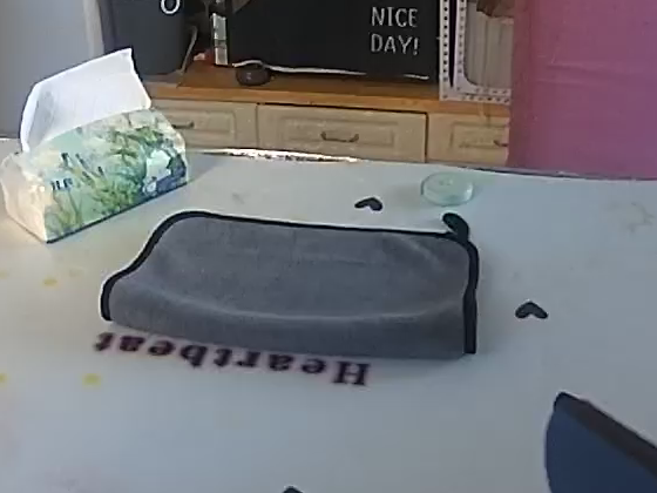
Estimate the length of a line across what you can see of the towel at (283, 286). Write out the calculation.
True size ≈ 29.7 cm
Edge pixels: (102, 286), (478, 288)
Size in pixels = √((478 - 102)² + (288 - 286)²) = 376 px
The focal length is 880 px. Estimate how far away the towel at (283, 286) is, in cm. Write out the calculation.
Depth = focal length · true size / size in pixels = 880 · 29.7 / 376 = 69.5 cm
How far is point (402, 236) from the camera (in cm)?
77.9
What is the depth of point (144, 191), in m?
0.87
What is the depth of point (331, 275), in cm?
73.5
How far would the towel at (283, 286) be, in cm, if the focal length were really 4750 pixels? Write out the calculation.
Depth = focal length · true size / size in pixels = 4750 · 29.7 / 376 = 375.2 cm
